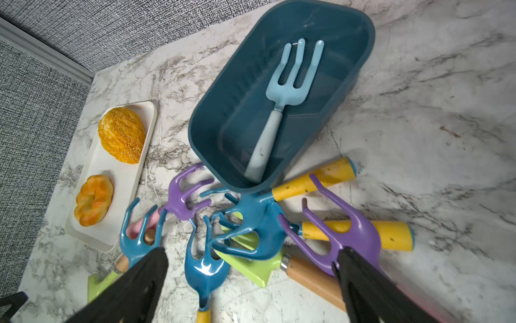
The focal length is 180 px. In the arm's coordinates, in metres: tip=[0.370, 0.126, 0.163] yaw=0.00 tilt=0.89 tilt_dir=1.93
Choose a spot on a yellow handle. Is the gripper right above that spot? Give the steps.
Yellow handle: at (334, 173)
Where the gripper would land: (298, 243)
Offset right in the image ≈ 0.049 m
Offset up in the image ≈ 0.071 m
Image right, in the arm's axes = (cos(yaw), sin(yaw)) = (cos(0.00), sin(0.00)) = (1.000, 0.000)
Image up, in the arm's axes = (-sin(yaw), cos(yaw)) = (0.000, 1.000)
Move = offset right × image right + offset up × image up = 0.049 × (1.000, 0.000) + 0.071 × (0.000, 1.000) = (0.049, 0.071) m
Goal = tip + move = (0.370, 0.126) + (0.049, 0.071) = (0.419, 0.197) m
Length of the move = √(0.049² + 0.071²) = 0.086 m
Lined up (within 0.02 m)? 0.086 ≥ 0.02, so no
